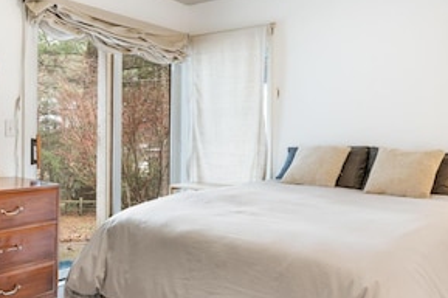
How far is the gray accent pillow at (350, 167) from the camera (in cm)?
335.2
